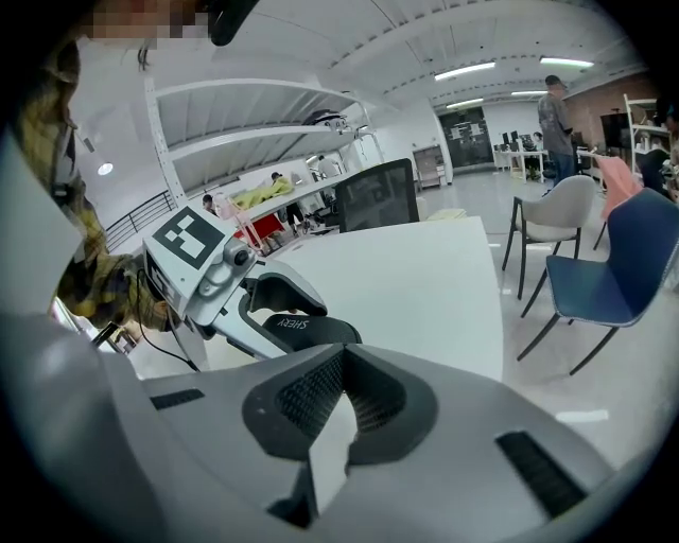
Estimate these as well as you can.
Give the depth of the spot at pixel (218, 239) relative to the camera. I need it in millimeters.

134

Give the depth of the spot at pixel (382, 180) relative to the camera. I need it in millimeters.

773

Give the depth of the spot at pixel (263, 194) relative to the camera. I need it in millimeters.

847

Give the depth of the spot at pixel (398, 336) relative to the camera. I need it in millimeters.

192

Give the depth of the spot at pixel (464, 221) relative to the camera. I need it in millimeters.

364

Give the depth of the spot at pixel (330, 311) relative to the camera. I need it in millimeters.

289

